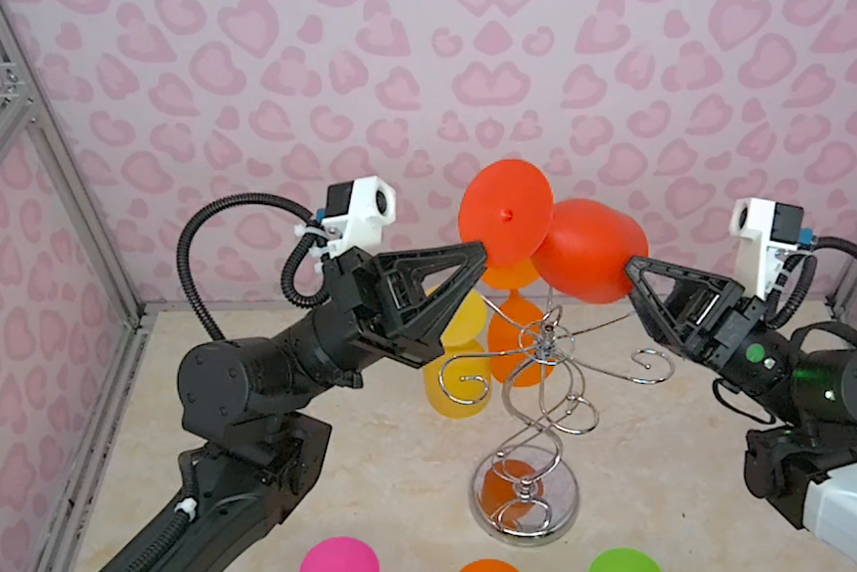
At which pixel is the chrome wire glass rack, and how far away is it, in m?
(525, 493), 0.984 m
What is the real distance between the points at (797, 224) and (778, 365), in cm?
11.4
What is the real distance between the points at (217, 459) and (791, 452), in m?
0.46
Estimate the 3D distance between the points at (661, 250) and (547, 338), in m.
0.54
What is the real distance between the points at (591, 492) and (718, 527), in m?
0.17
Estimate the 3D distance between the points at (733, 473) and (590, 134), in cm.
50.9
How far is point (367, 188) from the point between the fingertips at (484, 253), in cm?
11.1
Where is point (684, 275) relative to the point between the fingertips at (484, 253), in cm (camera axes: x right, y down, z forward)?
15.8, 0.8, 5.8
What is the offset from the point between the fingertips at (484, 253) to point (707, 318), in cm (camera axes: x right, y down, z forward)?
17.5, 4.2, 5.4
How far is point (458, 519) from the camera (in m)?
0.98
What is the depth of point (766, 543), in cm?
95.5
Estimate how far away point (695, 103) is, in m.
1.00
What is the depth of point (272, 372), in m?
0.51
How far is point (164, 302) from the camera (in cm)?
126.0
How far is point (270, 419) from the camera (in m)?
0.53
